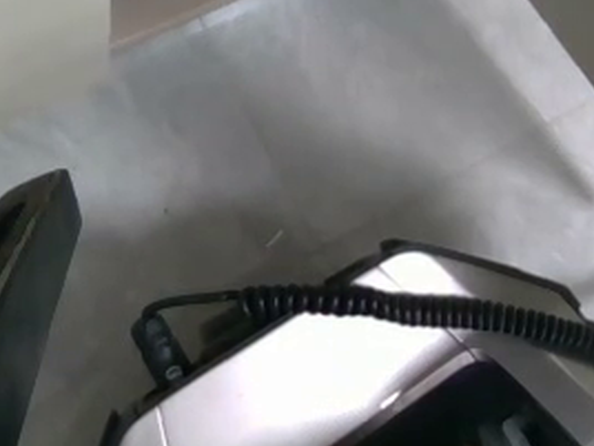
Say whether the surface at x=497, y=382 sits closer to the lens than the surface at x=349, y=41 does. yes
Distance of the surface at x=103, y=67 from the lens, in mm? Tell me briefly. I'd say 586mm.
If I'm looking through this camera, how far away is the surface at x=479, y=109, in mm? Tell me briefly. About 796mm.
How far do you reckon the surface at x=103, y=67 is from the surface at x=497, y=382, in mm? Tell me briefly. About 390mm, straight-line.
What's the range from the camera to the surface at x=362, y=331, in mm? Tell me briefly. Around 484mm.
